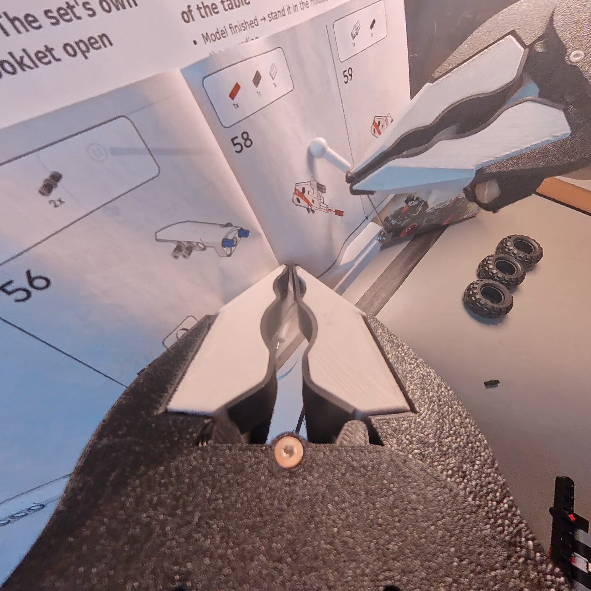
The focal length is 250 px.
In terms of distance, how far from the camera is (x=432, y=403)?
0.217ft

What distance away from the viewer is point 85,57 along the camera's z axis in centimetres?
7.6

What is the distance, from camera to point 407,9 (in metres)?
0.35

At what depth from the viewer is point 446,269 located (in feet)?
1.26

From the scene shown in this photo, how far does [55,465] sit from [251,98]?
0.554ft

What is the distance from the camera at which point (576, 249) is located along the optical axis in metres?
0.40

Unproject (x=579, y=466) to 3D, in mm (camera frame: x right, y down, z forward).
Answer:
(292, 176, 255)

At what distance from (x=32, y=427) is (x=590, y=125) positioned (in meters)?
0.26

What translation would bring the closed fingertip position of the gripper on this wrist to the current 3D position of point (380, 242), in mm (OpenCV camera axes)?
(69, -28, 48)

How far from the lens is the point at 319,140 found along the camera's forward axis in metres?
0.14

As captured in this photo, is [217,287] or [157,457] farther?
[217,287]

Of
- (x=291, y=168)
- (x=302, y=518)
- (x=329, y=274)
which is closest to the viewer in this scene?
(x=302, y=518)

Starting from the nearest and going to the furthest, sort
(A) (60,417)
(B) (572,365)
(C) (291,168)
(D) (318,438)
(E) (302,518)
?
(E) (302,518)
(A) (60,417)
(C) (291,168)
(D) (318,438)
(B) (572,365)

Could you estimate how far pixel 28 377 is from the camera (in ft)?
0.27

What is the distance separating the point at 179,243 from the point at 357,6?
170 mm

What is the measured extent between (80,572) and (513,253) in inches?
19.61

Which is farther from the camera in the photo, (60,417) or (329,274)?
(329,274)

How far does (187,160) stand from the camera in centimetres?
9.9

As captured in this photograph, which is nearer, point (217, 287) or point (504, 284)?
point (217, 287)

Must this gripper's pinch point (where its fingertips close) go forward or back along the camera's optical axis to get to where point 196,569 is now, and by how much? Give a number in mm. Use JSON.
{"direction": "back", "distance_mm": 115}

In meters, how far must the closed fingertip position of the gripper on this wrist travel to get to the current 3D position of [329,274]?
0.03

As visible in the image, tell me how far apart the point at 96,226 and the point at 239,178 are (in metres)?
0.06

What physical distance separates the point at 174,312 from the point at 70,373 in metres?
0.04

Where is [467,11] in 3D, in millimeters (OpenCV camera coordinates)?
(231, -382, 333)

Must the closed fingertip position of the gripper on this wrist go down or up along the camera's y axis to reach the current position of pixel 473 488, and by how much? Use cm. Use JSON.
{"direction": "down", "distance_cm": 5.3}

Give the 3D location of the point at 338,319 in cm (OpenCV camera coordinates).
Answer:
(1.7, 0.9, 9.6)

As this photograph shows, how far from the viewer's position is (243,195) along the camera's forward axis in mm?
119
